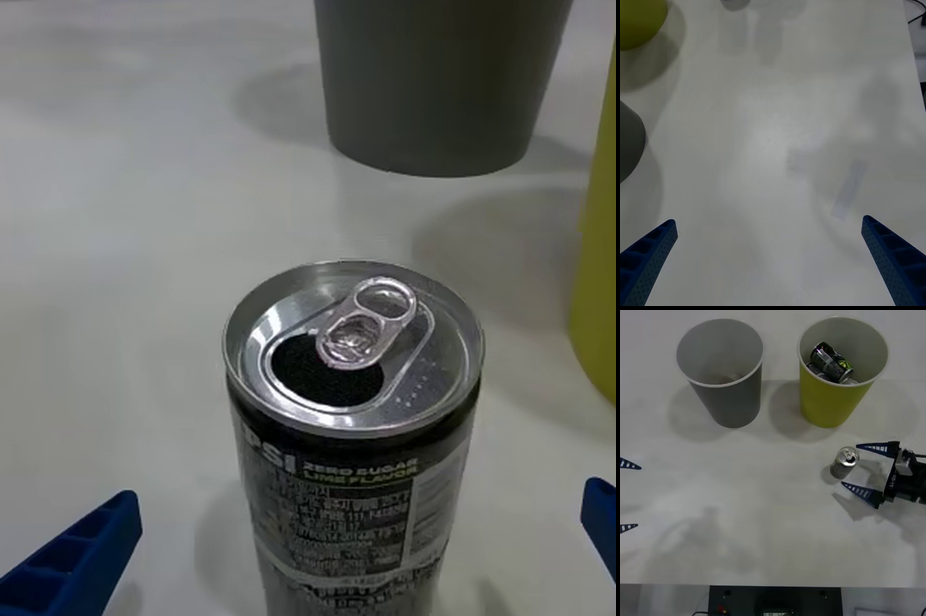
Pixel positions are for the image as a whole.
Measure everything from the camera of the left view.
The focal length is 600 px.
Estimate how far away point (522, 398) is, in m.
0.25
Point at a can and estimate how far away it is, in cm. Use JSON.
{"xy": [354, 451], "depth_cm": 10.5}
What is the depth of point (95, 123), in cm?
46.8
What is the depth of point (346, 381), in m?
0.11
